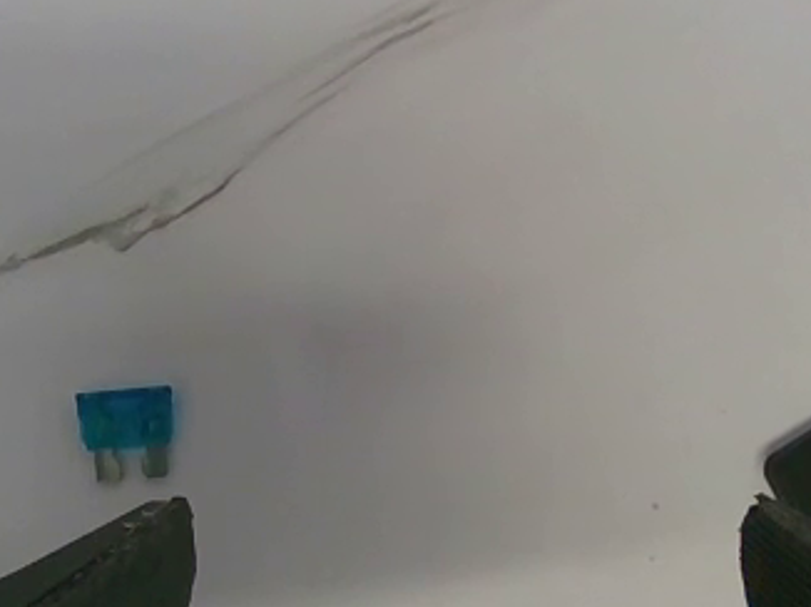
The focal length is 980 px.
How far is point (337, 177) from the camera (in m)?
0.221
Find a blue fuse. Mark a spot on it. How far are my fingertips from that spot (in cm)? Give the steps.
Where the fingertips would meet: at (424, 514), depth ≈ 15.0 cm
Blue fuse: at (120, 419), depth ≈ 19.9 cm
Ahead = object depth - fingertip depth = 19.9 - 15.0 = 4.9 cm
Right of the fingertips ≈ -6.4 cm
Down from the fingertips ≈ -1.3 cm
Total distance = √(ahead² + right² + down²) = √(4.9² + (-6.4)² + (-1.3)²) = 8.2 cm
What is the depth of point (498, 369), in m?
0.224
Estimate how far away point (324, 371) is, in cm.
21.4
